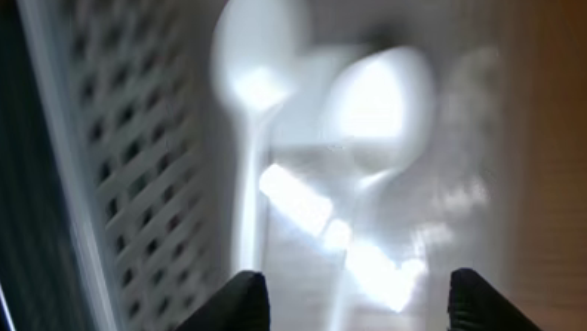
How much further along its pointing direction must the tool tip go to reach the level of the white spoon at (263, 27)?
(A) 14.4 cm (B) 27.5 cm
A

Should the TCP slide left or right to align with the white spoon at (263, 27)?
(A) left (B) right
A

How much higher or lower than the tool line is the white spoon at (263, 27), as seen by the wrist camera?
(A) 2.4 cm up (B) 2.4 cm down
A

